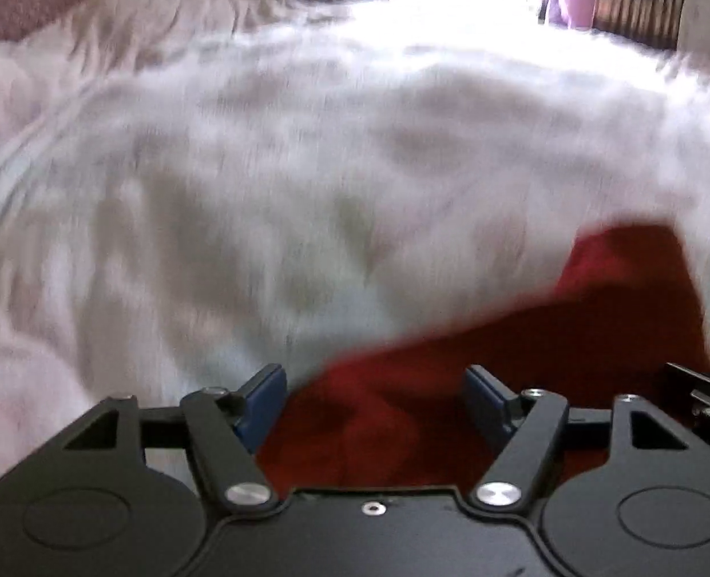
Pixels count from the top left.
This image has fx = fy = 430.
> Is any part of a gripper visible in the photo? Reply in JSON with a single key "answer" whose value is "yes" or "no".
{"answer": "yes"}
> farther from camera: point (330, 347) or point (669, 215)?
point (669, 215)
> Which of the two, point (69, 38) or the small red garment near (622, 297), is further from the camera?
point (69, 38)
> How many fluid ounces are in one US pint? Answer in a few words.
16 fluid ounces
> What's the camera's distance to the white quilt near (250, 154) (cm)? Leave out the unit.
32.3
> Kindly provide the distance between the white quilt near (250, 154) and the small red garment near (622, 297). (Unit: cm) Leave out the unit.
27.9
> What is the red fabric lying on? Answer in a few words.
a pale, rumpled cloth
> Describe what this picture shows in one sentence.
A dark gripper is positioned over a red cloth lying on a pale, rumpled sheet or blanket.
